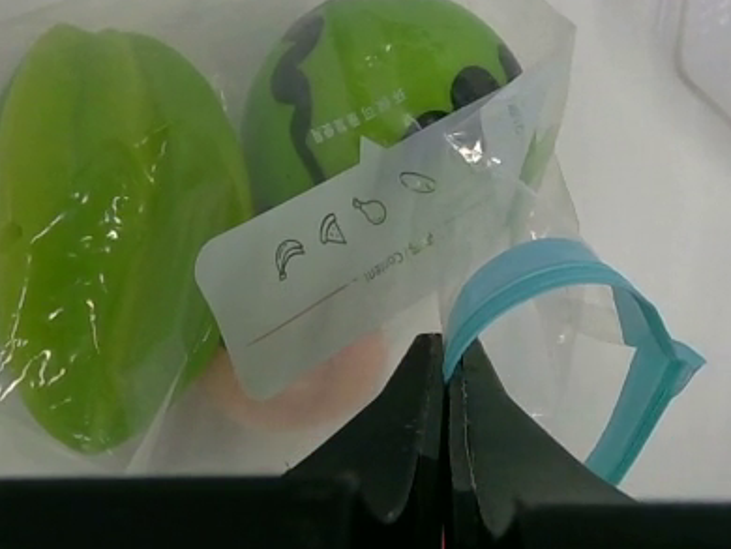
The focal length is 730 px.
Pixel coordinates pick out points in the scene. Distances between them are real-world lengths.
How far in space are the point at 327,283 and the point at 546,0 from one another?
0.22 metres

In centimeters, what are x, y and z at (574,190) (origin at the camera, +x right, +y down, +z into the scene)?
(9.5, -3.8, 32.4)

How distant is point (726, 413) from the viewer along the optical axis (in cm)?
40.0

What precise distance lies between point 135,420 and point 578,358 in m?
0.22

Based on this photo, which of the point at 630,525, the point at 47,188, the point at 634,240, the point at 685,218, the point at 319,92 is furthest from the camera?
the point at 685,218

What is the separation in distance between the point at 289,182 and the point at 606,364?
21.6 centimetres

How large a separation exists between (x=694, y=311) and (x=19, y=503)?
398 millimetres

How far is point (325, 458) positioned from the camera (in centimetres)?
8.7

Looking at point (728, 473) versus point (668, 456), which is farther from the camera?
point (728, 473)

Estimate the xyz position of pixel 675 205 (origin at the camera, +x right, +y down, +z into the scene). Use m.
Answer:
(0.166, -0.037, 0.375)

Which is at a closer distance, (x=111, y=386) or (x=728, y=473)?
(x=111, y=386)

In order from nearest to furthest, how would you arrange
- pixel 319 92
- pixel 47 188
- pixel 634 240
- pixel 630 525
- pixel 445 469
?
pixel 630 525 → pixel 445 469 → pixel 47 188 → pixel 319 92 → pixel 634 240

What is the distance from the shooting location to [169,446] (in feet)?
0.70

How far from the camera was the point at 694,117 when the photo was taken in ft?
1.28

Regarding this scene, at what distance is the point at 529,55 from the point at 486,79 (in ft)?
0.46

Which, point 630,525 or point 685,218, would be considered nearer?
point 630,525

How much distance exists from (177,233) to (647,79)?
0.954ft

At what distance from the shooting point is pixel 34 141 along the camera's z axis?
0.501 feet

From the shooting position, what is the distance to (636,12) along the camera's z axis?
362 mm

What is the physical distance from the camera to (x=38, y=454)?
194mm

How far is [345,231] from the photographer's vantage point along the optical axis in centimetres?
15.8

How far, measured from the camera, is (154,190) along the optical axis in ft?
0.52

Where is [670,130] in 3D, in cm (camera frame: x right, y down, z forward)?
(16.3, -7.7, 37.6)
